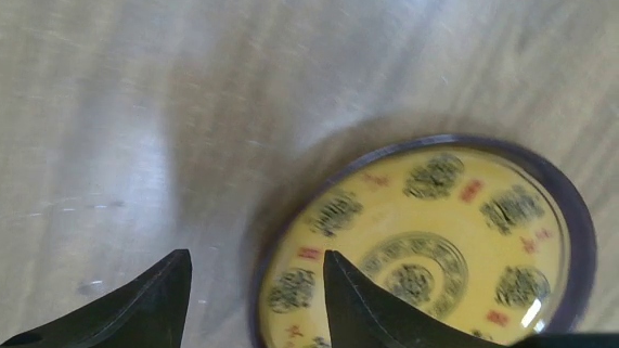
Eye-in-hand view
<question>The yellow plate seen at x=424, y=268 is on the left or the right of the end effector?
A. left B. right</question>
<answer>B.</answer>
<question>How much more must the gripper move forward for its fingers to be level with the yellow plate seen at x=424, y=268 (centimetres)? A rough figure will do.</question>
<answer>2 centimeters</answer>
